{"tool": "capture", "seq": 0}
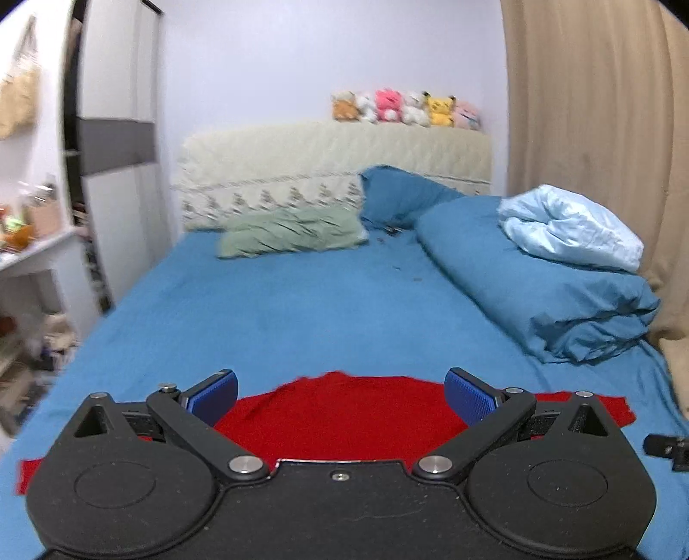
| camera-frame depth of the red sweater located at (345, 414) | 53.7 cm |
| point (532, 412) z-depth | 8.0 cm |
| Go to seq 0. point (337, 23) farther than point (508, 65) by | 20.0 cm |
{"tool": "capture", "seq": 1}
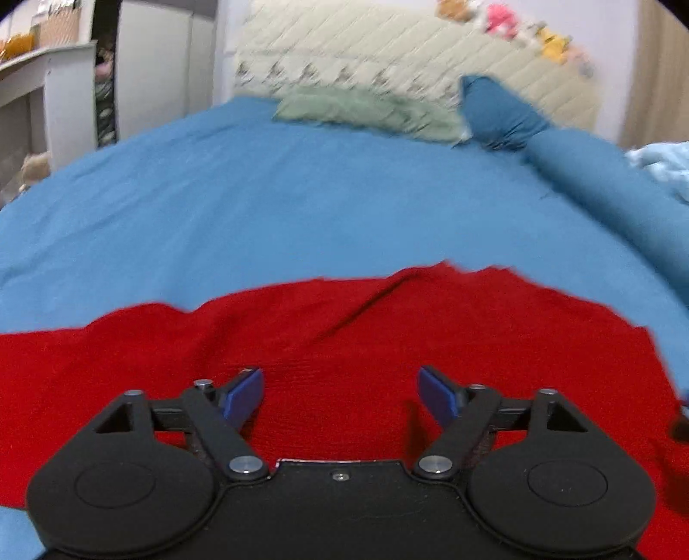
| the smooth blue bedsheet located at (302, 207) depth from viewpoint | 36.3 cm |
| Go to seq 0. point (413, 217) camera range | 144.3 cm |
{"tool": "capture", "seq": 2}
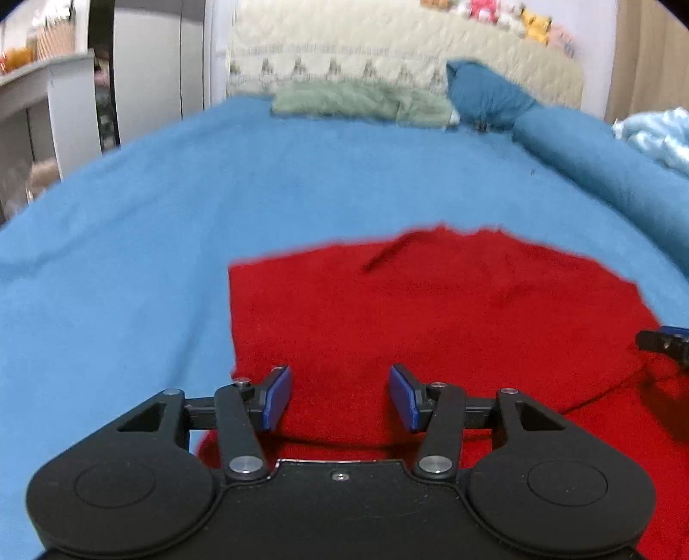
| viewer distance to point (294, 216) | 32.4 cm |
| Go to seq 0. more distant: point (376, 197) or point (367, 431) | point (376, 197) |
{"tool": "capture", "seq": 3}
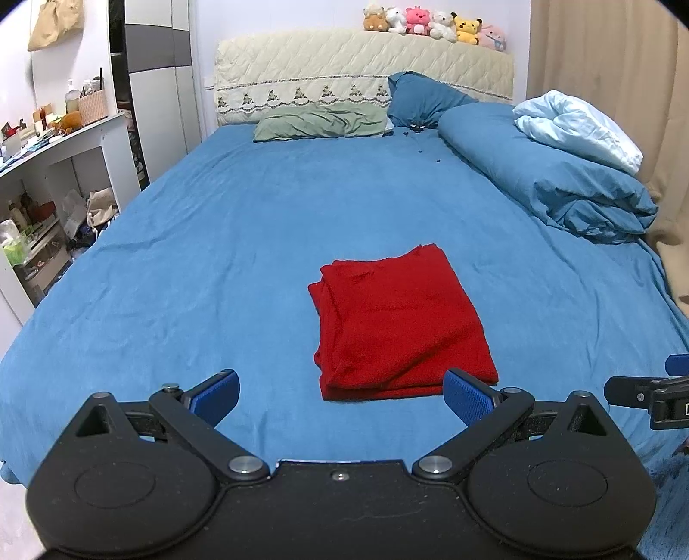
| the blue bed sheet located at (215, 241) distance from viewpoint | 62.2 cm |
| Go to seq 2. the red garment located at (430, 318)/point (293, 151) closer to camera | the red garment located at (430, 318) |
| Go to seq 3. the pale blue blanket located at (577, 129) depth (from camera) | 60.0 cm |
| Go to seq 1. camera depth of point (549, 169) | 72.8 cm |
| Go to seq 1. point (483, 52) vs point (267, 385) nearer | point (267, 385) |
